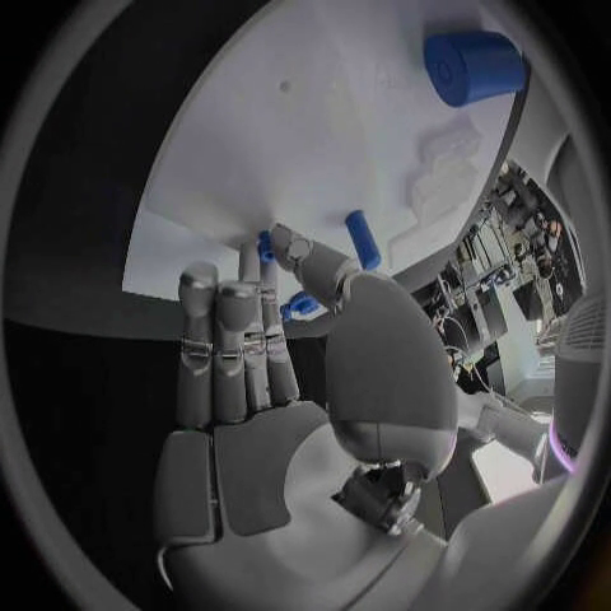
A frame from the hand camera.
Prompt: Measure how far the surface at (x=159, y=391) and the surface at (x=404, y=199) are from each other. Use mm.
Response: 434mm

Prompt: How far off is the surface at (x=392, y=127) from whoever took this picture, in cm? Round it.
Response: 8cm

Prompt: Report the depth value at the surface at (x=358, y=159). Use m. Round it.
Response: 0.10m

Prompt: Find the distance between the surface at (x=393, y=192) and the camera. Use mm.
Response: 129mm

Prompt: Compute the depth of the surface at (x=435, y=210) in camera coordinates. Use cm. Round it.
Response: 16cm

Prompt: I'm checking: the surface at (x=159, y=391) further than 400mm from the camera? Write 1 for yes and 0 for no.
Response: 0

